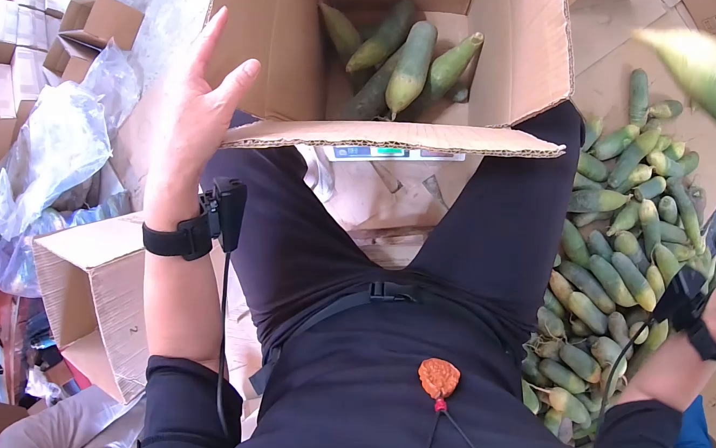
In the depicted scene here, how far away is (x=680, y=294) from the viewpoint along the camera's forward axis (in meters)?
0.182

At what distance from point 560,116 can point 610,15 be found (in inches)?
29.35

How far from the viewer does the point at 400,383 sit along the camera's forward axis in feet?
0.813

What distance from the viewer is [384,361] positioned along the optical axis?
28.4cm

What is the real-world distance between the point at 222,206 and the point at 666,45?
0.425 metres

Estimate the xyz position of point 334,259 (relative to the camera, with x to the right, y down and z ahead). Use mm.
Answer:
(-31, 47, 437)

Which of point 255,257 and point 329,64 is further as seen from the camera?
point 329,64

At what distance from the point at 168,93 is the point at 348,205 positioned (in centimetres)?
63.3

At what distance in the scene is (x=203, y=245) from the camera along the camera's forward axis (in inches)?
10.34

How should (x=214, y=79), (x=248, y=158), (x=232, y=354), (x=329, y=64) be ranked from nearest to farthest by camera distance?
(x=214, y=79), (x=248, y=158), (x=329, y=64), (x=232, y=354)

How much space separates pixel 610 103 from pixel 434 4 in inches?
22.35

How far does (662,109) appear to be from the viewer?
61.3 centimetres

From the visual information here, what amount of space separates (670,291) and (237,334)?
3.726 ft

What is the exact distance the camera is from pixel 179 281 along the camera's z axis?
0.247 meters

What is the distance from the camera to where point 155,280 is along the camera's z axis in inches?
9.80

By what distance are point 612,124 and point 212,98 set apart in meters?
0.952

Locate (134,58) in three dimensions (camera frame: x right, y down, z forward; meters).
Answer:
(-0.822, -0.558, 0.881)

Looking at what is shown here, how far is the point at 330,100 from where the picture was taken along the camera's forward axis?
690 millimetres

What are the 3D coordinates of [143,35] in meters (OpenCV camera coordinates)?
(-0.839, -0.675, 0.912)

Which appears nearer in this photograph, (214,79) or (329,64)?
(214,79)

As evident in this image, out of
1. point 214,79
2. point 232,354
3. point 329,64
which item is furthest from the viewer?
point 232,354

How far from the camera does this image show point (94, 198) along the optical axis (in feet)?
3.463
